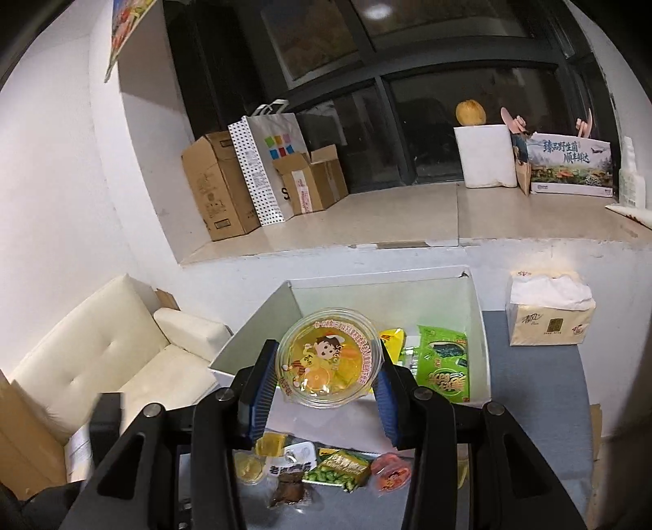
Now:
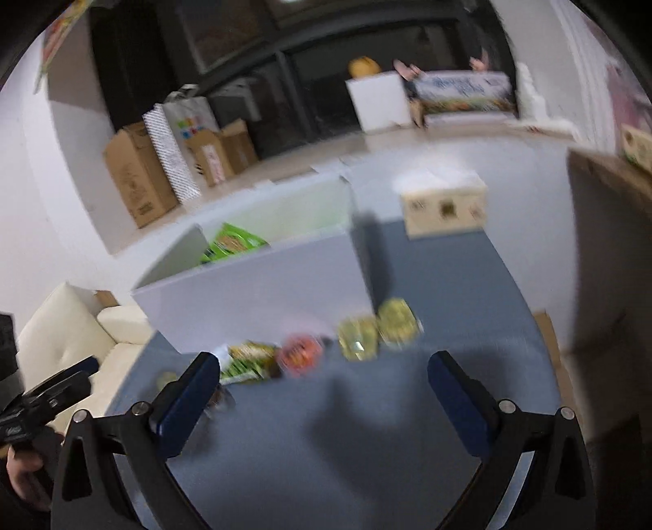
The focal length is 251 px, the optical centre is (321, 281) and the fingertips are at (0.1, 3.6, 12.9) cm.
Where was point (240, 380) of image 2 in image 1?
[326, 484]
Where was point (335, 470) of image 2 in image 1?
out of view
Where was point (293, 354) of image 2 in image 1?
[386, 478]
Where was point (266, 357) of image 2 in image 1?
[358, 471]
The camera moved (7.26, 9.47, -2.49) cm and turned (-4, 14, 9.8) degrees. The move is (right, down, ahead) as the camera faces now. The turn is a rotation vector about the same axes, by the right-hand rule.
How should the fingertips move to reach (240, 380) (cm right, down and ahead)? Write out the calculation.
In image 1: (326, 484)
Lens distortion: too large to triangulate
Depth by eye: about 23.3 cm
Right of the camera: about -8.3 cm
Down from the camera: about 10.0 cm
From the fingertips = (right, down, depth) - fingertips = (-8.3, 10.0, 23.3) - (0.1, 3.6, 12.9) = (-8.4, 6.4, 10.4) cm
If I closed now, would that point be between the fingertips? no
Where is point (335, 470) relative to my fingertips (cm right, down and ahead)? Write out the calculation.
In image 1: out of view, so can't triangulate
Depth by eye: about 15.3 cm
Right of the camera: about 1.1 cm
Down from the camera: about 14.5 cm
From the fingertips = (right, down, depth) - fingertips = (1.1, 14.5, 15.3) - (0.1, 3.6, 12.9) = (1.0, 10.9, 2.4) cm
If I closed now, would that point be between the fingertips? no
